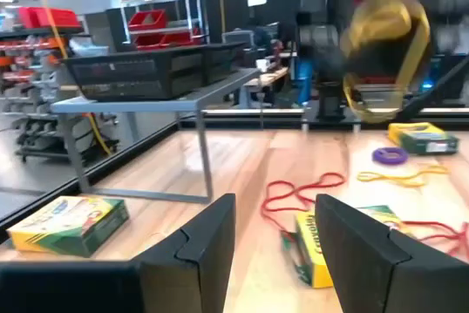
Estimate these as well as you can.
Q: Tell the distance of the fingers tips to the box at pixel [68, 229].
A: The fingertips are 278 mm from the box at pixel [68, 229].
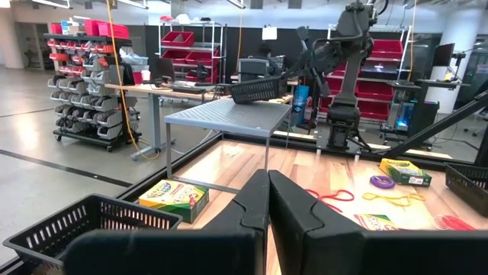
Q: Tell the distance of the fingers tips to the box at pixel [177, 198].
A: The fingertips are 335 mm from the box at pixel [177, 198].
